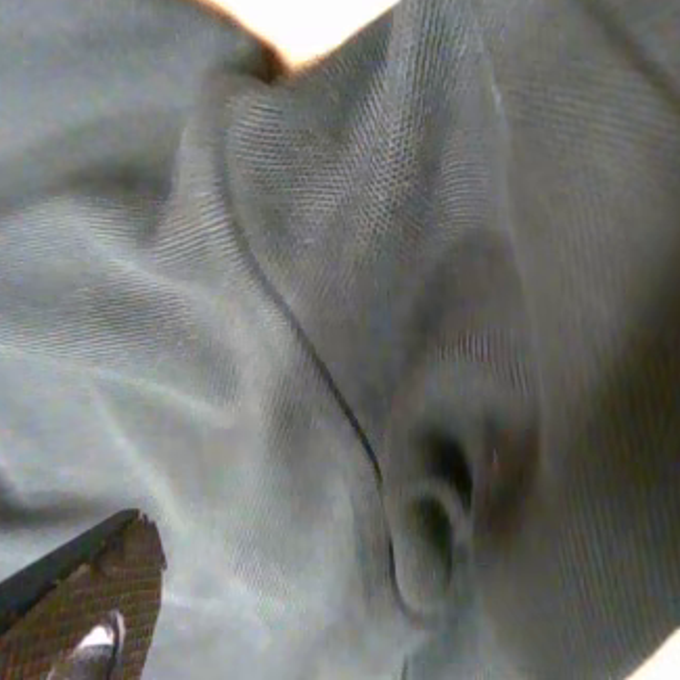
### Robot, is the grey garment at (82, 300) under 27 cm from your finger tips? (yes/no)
Yes.

